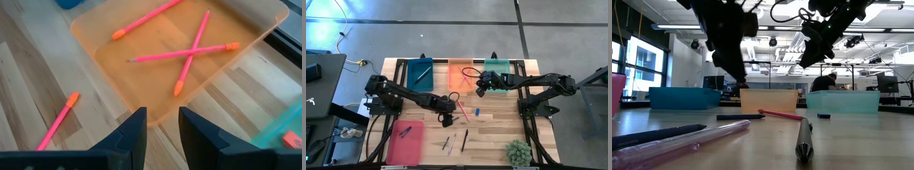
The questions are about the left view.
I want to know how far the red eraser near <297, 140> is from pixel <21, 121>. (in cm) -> 38
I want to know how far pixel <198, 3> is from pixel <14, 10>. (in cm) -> 37
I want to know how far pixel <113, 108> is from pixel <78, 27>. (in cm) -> 18
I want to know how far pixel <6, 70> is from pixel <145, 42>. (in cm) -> 24
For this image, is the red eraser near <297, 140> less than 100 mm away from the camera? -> No
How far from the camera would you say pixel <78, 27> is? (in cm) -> 33
